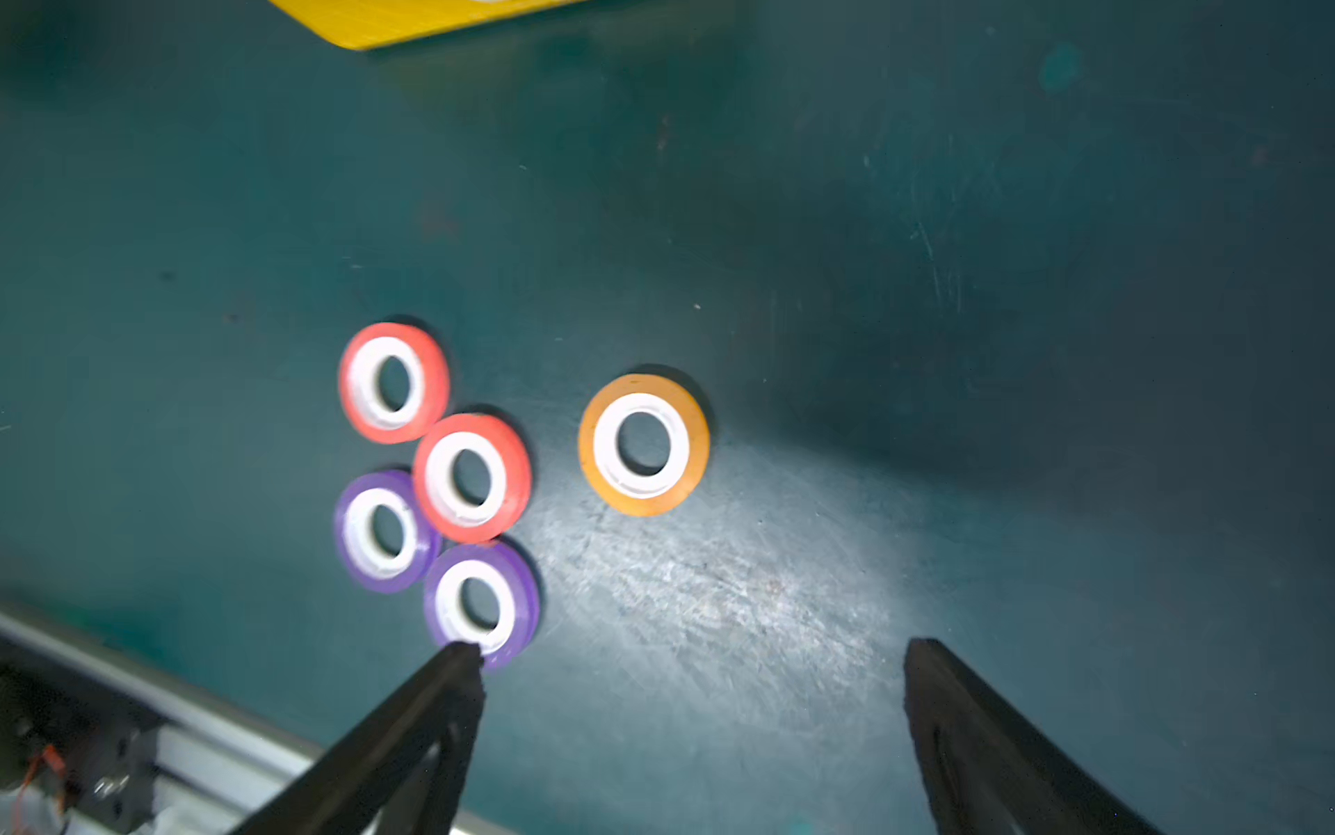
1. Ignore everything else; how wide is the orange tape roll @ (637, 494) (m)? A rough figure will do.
About 0.05 meters across.
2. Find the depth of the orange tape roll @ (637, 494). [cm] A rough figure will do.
That's 19 centimeters.
